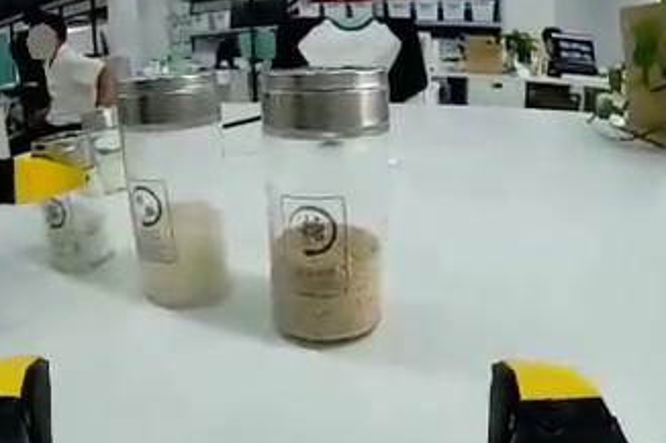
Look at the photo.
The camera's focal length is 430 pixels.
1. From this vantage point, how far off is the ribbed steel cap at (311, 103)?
157 mm.
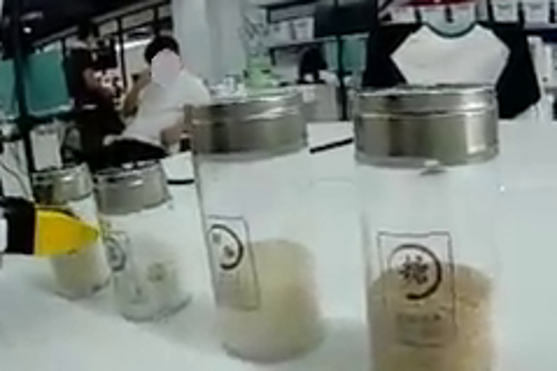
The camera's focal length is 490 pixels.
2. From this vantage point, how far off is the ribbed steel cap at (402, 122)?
158 mm.
